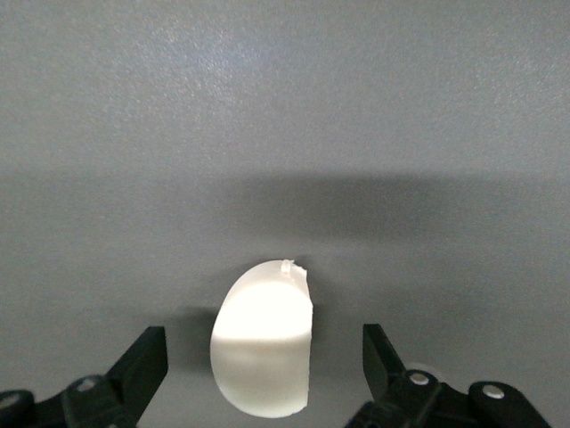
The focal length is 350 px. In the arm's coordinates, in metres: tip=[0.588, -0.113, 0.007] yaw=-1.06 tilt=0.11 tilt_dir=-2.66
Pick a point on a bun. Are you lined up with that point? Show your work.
Bun: pixel (264, 352)
Going straight down, the gripper lands at: (266, 348)
Error right in the image ≈ 0.002 m
Error up in the image ≈ 0.013 m
Image right, in the arm's axes = (cos(yaw), sin(yaw)) = (cos(-1.06), sin(-1.06)) = (0.489, -0.872)
Image up, in the arm's axes = (-sin(yaw), cos(yaw)) = (0.872, 0.489)
Move = error right · image right + error up · image up = 0.002 · (0.489, -0.872) + 0.013 · (0.872, 0.489) = (0.012, 0.005) m
New position = tip + move = (0.588, -0.113) + (0.012, 0.005) = (0.600, -0.108) m
Length of the move = √(0.012² + 0.005²) = 0.013 m
Lined up (within 0.02 m)? 0.013 < 0.02, so yes
